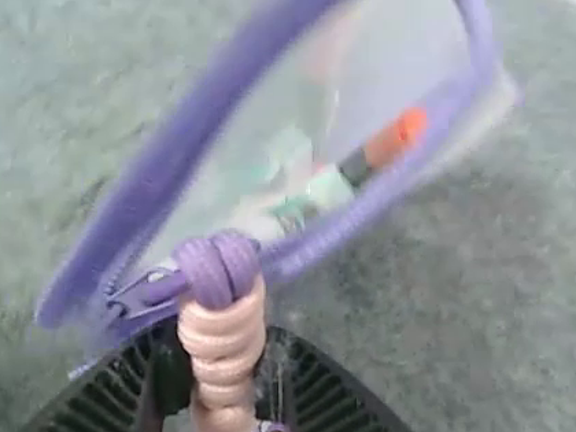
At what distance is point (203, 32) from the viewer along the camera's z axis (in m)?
0.411

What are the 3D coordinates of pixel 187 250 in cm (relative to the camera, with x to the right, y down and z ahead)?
(-1.8, 0.6, 11.1)

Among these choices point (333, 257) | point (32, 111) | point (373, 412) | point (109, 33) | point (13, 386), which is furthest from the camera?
point (109, 33)

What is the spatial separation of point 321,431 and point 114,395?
1.39 inches

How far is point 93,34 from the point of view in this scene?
1.300 ft

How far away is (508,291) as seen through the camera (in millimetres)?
314

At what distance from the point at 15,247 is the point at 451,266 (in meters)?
0.217

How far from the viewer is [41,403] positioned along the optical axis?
25.2 centimetres

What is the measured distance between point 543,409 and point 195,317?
22.0 cm

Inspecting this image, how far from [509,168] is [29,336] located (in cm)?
27.4

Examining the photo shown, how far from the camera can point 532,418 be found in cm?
27.4

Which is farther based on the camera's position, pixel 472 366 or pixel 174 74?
pixel 174 74

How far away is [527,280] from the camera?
320mm

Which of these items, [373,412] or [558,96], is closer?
[373,412]

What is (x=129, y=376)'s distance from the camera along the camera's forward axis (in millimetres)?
108

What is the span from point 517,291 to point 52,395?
0.224 metres

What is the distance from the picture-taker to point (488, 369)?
0.286m

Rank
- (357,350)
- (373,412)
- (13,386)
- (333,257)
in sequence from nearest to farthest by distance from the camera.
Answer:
(373,412)
(13,386)
(357,350)
(333,257)

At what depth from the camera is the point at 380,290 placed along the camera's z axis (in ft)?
1.002

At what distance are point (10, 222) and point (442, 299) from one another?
217 millimetres

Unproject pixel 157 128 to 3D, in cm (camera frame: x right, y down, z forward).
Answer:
(-7.5, -5.1, 35.4)

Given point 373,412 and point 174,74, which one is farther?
point 174,74

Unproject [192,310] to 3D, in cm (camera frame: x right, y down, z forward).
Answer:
(-1.7, 1.7, 11.3)
